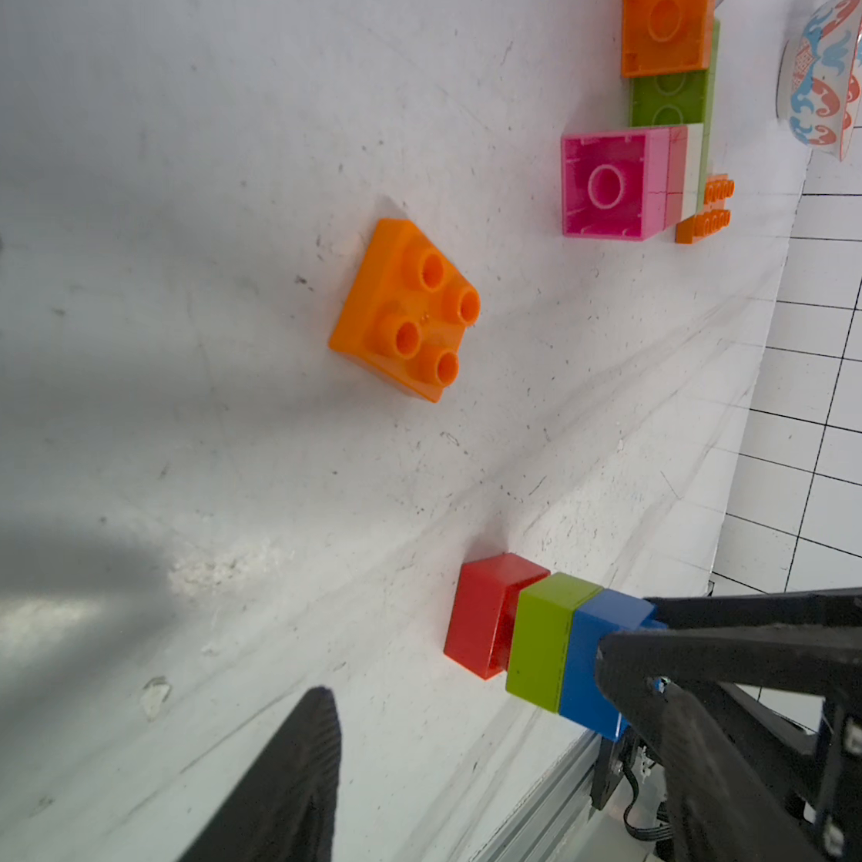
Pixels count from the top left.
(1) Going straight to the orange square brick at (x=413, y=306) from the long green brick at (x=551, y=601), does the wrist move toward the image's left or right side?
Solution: left
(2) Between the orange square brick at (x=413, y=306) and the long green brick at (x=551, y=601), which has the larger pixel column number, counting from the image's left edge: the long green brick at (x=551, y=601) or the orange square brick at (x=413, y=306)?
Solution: the long green brick
